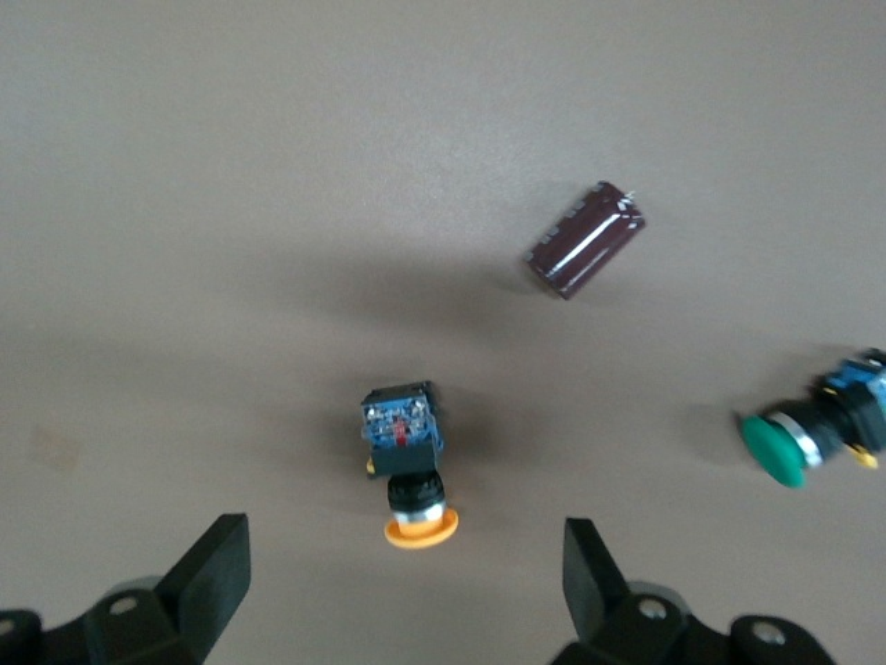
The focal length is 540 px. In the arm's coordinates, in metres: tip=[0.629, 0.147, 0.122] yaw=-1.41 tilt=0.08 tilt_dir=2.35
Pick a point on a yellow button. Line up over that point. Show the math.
Yellow button: pixel (410, 470)
Going straight down, the gripper lands at: (436, 422)
Error right in the picture ≈ -0.013 m
Error up in the picture ≈ -0.023 m
Picture right, in the arm's axes = (cos(yaw), sin(yaw)) = (cos(-1.41), sin(-1.41)) = (0.160, -0.987)
Picture up, in the arm's axes = (-sin(yaw), cos(yaw)) = (0.987, 0.160)
Move = error right × picture right + error up × picture up = -0.013 × (0.160, -0.987) + (-0.023) × (0.987, 0.160) = (-0.025, 0.009) m
Target = tip + move = (0.629, 0.147) + (-0.025, 0.009) = (0.604, 0.156) m
Distance to move = √((-0.025)² + 0.009²) = 0.027 m
Lined up already (within 0.02 m)? 0.027 ≥ 0.02, so no
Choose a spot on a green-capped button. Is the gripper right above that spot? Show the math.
Green-capped button: pixel (781, 444)
Going straight down, the gripper lands at: (436, 422)
Error right in the picture ≈ 0.165 m
Error up in the picture ≈ -0.008 m
Picture right, in the arm's axes = (cos(yaw), sin(yaw)) = (cos(-1.41), sin(-1.41)) = (0.160, -0.987)
Picture up, in the arm's axes = (-sin(yaw), cos(yaw)) = (0.987, 0.160)
Move = error right × picture right + error up × picture up = 0.165 × (0.160, -0.987) + (-0.008) × (0.987, 0.160) = (0.019, -0.164) m
Target = tip + move = (0.629, 0.147) + (0.019, -0.164) = (0.648, -0.017) m
Distance to move = √(0.019² + (-0.164)²) = 0.165 m
Lined up (within 0.02 m)? 0.165 ≥ 0.02, so no
